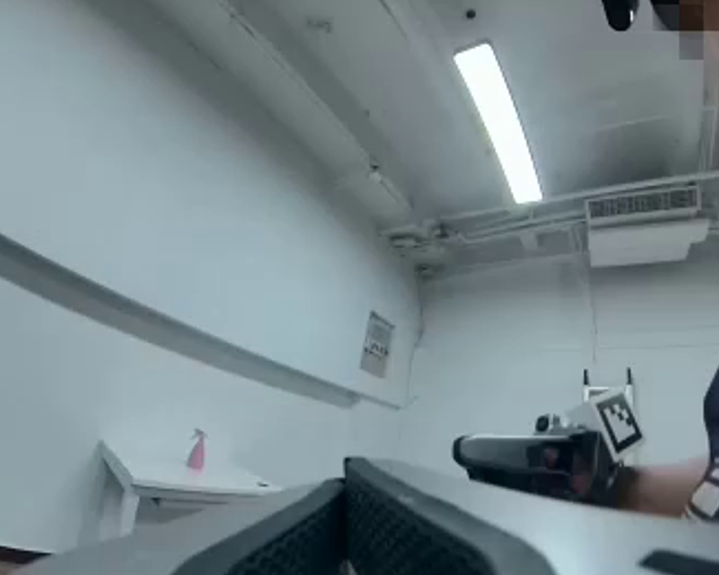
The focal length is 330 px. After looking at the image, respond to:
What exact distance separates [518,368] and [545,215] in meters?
1.44

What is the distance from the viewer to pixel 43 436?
1.10 metres

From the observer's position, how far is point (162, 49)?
62.57 inches

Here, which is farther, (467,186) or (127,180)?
(467,186)

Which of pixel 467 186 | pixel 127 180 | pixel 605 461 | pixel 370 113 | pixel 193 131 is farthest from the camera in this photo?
pixel 467 186

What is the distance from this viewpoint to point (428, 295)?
3917 millimetres

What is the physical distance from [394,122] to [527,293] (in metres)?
2.12

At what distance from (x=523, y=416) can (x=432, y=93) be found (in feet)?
9.06

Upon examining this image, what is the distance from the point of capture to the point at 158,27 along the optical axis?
1556 mm

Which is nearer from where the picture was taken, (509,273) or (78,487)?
(78,487)

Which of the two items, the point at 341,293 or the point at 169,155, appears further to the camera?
the point at 341,293

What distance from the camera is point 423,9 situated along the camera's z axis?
1600 mm

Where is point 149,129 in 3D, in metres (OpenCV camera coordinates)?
(-1.133, -0.876, 1.543)

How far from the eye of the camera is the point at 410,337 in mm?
3636

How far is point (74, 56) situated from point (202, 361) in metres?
1.85

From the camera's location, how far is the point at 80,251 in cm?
124.6

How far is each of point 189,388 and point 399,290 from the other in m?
2.33

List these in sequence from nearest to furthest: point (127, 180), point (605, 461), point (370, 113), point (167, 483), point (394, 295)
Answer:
point (605, 461)
point (167, 483)
point (127, 180)
point (370, 113)
point (394, 295)

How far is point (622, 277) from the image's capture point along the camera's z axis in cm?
274.2

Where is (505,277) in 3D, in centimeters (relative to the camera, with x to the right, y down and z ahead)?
(156.9, -11.2, 346.5)

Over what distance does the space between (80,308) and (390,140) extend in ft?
7.92

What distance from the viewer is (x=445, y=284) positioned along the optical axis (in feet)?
12.64

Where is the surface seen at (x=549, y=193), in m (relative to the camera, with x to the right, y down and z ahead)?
(1.712, -0.851, 2.768)
